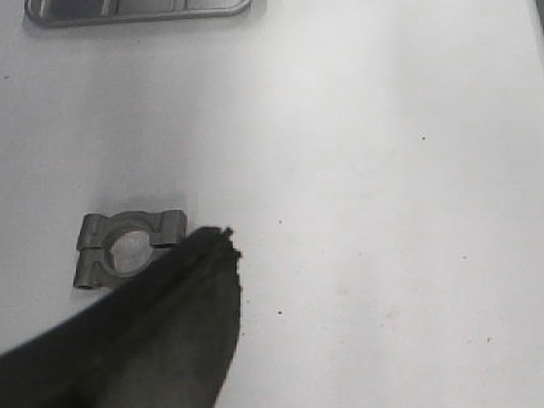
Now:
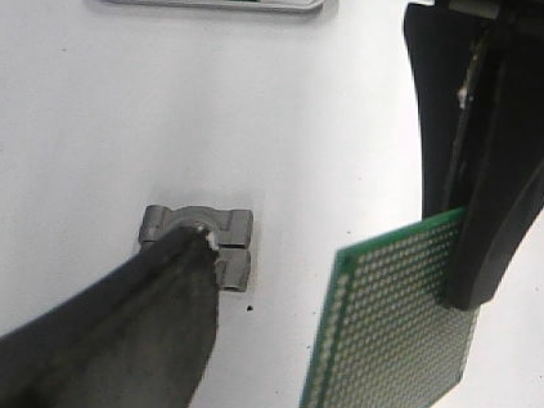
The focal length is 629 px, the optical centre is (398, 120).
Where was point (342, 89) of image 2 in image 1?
[272, 84]
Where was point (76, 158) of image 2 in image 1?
[20, 178]
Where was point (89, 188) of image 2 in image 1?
[32, 205]
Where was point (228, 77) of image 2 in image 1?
[161, 85]
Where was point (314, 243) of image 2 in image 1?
[247, 236]
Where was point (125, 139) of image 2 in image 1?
[65, 155]
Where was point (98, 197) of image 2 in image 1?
[41, 212]
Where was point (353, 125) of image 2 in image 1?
[282, 118]
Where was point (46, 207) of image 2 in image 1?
out of view
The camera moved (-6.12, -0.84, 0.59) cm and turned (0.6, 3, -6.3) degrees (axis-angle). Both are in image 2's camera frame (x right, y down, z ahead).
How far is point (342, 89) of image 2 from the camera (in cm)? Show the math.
Match in image 1: (272, 84)
Lens distortion: small
Without the rotation = (272, 84) rotated by (-0.6, -3, 6.3) degrees = (242, 75)
Shift in x = 242 - 342 = -100 px
Pixels from centre = 242 - 398 = -156 px
Depth = (focal length · move right - pixels from centre · move ahead) / shift = (629 · (-6.12) - (-156) · 0.59) / (-100) = (-3849.48 - (-92.04)) / (-100) = -3757.44 / (-100) = 37.6 cm
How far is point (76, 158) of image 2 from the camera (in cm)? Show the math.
Match in image 1: (20, 178)
Lens distortion: small
Without the rotation = (20, 178) rotated by (-0.6, -3, 6.3) degrees = (-31, 142)
Shift in x = -31 - 76 = -107 px
Pixels from centre = -31 - 398 = -429 px
Depth = (focal length · move right - pixels from centre · move ahead) / shift = (629 · (-6.12) - (-429) · 0.59) / (-107) = (-3849.48 - (-253.11)) / (-107) = -3596.37 / (-107) = 33.6 cm
